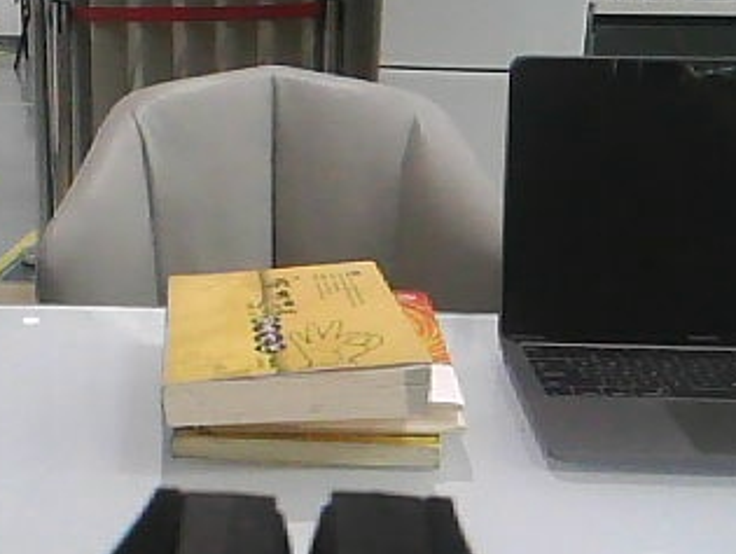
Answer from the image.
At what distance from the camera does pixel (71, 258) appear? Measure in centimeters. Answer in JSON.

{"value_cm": 114.1}

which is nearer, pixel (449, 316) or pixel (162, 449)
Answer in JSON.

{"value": "pixel (162, 449)"}

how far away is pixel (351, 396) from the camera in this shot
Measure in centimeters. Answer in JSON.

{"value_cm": 62.9}

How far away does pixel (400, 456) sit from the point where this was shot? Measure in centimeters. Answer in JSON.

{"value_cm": 65.9}

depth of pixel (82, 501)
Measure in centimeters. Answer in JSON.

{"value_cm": 59.5}

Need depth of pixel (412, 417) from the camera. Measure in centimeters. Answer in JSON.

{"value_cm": 64.8}

